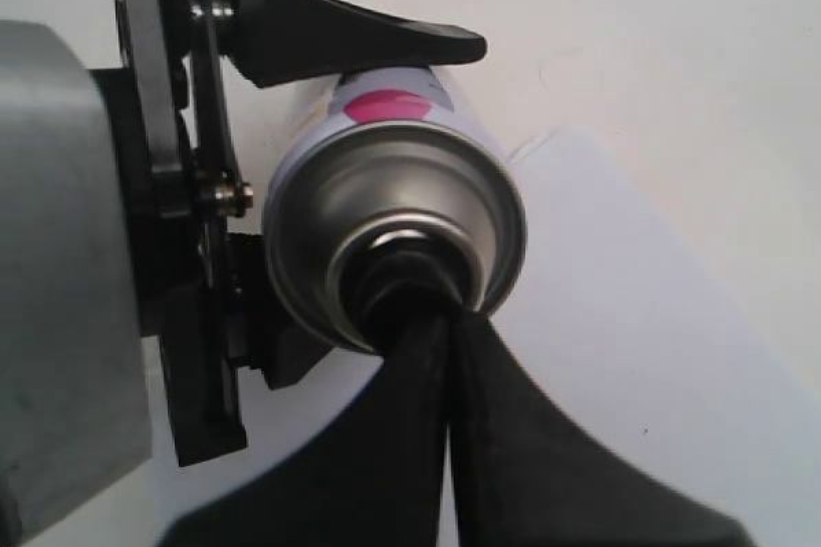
how much do we shift the wrist sideways to center the fingers on the black nozzle at column 391, row 275
Use cm. Say it as you would aloud.
=> One centimetre left.
To aim the TCP right at the black nozzle at column 391, row 275, is that up or down in the image?
=> Up.
How far should you strafe to line up with the spray can at column 399, row 206? Use cm. Say it as you would aloud.
=> One centimetre left.
End effector frame, image vertical: up or down toward the spray can at column 399, row 206?
=> Up.
What advance is still needed to bring the fingertips level with the black nozzle at column 391, row 275? Use cm. Say it as you would aloud.
=> Two centimetres.
From this vantage point, how far off is the spray can at column 399, row 206? Use cm. Say it as you would aloud.
=> Fourteen centimetres.
